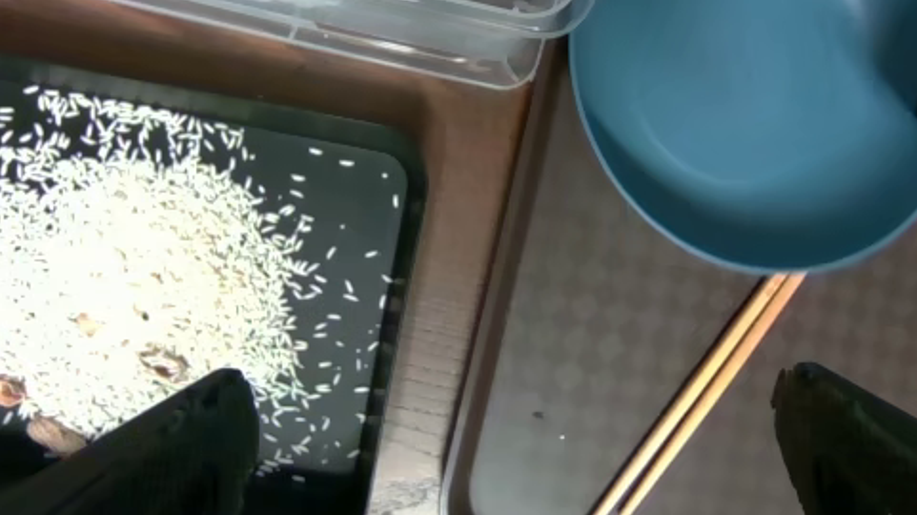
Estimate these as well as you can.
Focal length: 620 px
the blue round plate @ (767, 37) forward distance from tips along the gripper's axis (metres) ... 0.262
